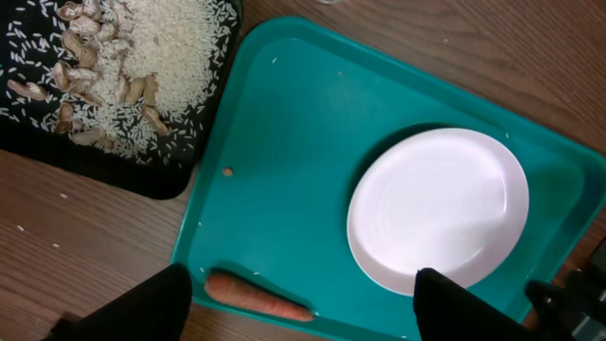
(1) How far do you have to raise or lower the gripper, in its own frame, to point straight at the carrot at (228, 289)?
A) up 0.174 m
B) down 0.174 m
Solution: B
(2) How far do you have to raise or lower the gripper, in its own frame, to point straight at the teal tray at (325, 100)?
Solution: Up 0.005 m
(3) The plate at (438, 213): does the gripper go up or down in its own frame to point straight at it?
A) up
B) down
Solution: B
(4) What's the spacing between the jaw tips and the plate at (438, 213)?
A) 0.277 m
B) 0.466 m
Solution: A
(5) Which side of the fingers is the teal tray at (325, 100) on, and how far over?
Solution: Right 0.020 m
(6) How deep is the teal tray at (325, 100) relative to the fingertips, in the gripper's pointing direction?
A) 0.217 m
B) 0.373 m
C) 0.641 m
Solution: A
